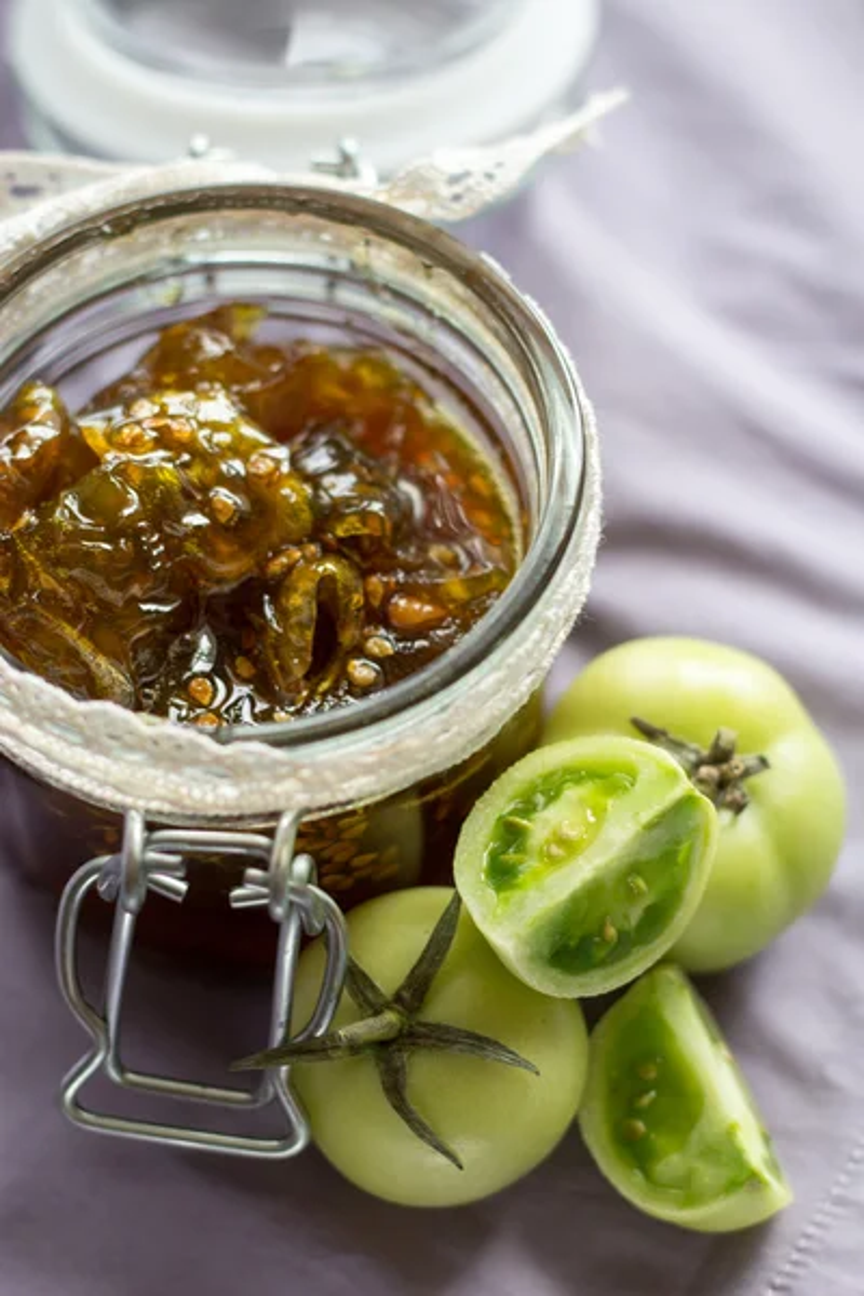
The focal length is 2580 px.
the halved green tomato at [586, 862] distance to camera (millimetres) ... 376
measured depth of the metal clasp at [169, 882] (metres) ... 0.371
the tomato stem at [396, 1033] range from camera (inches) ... 15.1
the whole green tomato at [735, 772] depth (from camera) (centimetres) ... 40.9
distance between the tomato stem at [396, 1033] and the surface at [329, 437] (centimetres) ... 9.5
